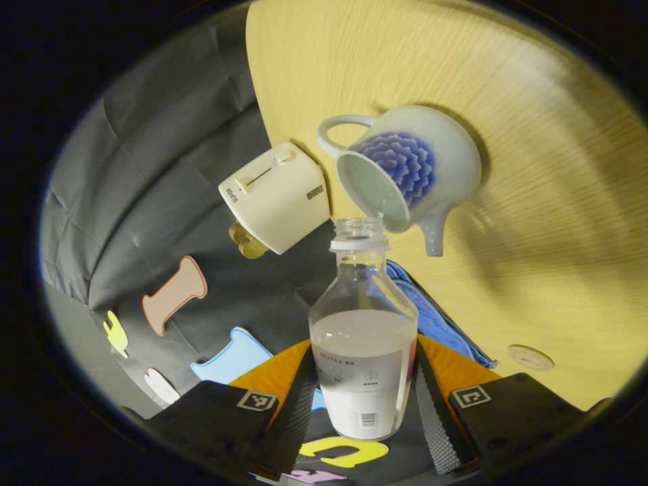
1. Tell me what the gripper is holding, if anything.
The gripper is holding a clear bottle with a label and a pale liquid inside.
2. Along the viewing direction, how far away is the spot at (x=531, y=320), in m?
0.154 meters
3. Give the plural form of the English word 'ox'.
The plural of 'ox' is 'oxen'.
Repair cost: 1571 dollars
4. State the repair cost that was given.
The repair cost is 1571 dollars.
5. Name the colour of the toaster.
The toaster is cream.
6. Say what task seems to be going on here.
Moving or pouring from a bottle
